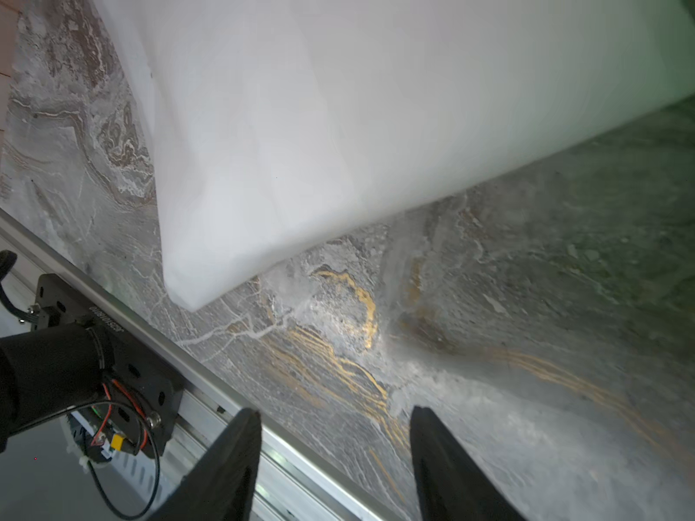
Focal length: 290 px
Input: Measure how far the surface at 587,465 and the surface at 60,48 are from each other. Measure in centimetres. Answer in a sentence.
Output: From the surface at 587,465 to the surface at 60,48 it is 48.0 cm.
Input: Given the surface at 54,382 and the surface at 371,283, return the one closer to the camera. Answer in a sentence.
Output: When the surface at 54,382 and the surface at 371,283 are compared by distance to the camera, the closer is the surface at 371,283.
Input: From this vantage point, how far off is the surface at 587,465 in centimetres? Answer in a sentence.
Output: The range from the camera to the surface at 587,465 is 13.3 cm.
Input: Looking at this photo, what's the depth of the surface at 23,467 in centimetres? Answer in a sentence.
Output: In this image, the depth of the surface at 23,467 is roughly 31.9 cm.
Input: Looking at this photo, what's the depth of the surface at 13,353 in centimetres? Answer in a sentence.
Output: The surface at 13,353 has a depth from the camera of 19.4 cm.
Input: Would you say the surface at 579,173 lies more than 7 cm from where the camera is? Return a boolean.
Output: true
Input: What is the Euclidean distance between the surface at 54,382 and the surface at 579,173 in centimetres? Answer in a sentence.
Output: The distance of the surface at 54,382 from the surface at 579,173 is about 33.9 cm.
